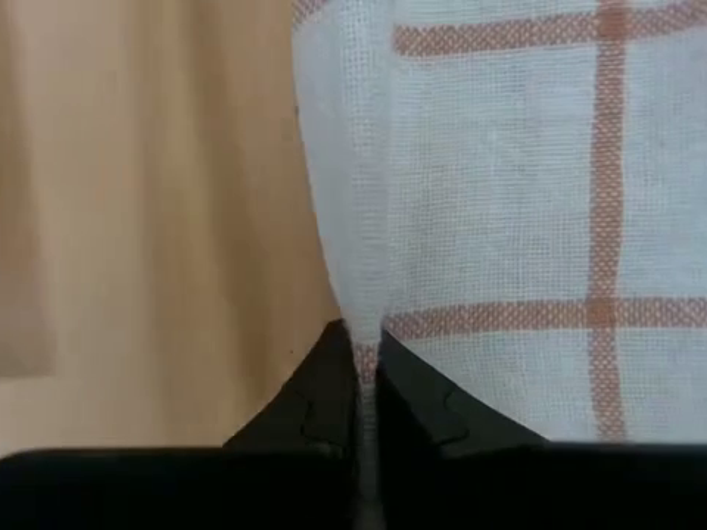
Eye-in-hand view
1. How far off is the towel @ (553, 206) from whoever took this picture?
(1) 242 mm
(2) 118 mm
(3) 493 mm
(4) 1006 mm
(2)
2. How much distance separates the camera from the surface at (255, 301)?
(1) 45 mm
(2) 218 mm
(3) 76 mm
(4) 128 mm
(4)
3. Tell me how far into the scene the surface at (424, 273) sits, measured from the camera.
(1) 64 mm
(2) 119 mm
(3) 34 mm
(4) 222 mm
(2)
